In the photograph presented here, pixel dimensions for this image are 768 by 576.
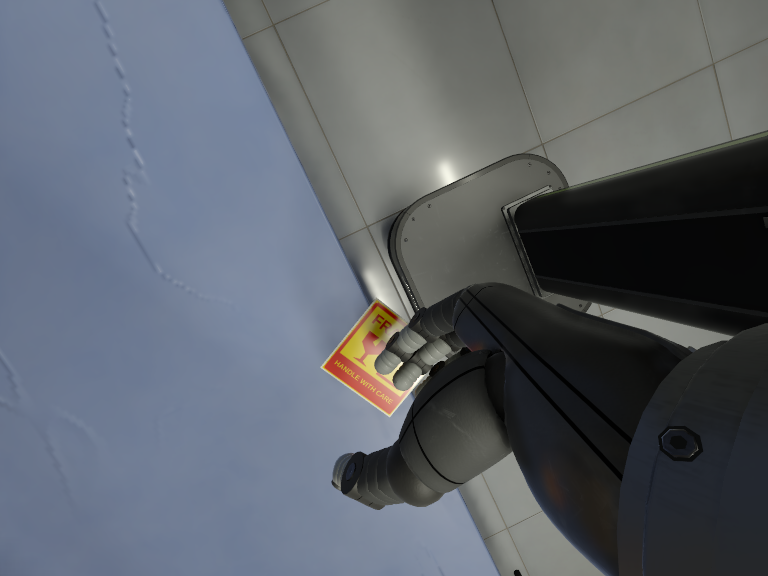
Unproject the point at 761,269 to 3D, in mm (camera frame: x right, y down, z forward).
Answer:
(371, -18, 298)

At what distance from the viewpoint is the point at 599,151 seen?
96.1 centimetres

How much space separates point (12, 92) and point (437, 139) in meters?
0.903

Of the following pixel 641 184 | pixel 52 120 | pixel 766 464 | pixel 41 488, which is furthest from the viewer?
pixel 641 184

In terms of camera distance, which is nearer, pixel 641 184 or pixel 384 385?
pixel 384 385

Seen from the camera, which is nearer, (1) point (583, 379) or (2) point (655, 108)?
(1) point (583, 379)

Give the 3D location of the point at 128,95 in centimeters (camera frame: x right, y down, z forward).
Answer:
(-14.0, -10.5, 16.6)

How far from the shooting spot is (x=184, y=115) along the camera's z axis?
0.169 m

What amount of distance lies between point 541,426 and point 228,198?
18.8 cm

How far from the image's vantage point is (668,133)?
0.973 m

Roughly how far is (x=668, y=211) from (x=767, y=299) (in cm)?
12.5

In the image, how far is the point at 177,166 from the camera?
17.3cm

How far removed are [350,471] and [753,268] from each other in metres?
0.437

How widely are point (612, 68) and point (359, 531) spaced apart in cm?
132.0

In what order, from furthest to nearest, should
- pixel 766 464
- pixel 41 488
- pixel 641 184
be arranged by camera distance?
pixel 641 184
pixel 41 488
pixel 766 464

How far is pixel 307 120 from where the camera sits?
87.8 centimetres

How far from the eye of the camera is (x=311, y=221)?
0.600 feet

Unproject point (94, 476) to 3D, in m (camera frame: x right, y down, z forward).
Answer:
(-0.184, 0.120, 0.193)

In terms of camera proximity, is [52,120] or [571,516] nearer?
[571,516]

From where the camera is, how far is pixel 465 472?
7.5 centimetres

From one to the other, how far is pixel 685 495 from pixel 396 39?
1.113 m

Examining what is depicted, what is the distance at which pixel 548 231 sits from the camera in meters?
0.593

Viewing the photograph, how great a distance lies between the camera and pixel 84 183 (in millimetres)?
170
